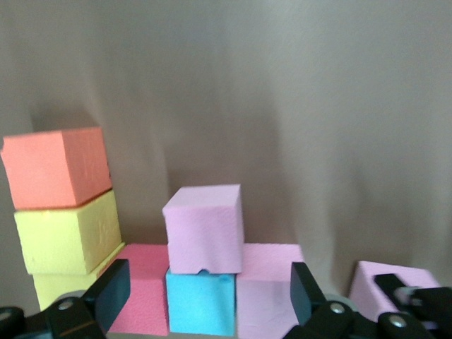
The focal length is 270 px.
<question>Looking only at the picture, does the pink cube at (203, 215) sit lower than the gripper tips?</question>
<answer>No.</answer>
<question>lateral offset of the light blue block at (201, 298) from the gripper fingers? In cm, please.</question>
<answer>1.2 cm left.</answer>
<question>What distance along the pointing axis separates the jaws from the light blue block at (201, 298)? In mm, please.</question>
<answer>Approximately 61 mm.</answer>
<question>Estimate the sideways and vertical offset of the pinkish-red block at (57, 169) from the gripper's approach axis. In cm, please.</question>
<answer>12.7 cm left and 6.0 cm up.</answer>
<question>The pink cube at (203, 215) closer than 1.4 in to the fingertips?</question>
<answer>No.</answer>
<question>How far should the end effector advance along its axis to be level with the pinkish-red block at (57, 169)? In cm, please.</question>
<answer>Approximately 6.0 cm.</answer>
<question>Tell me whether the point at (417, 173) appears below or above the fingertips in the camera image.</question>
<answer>Above.</answer>
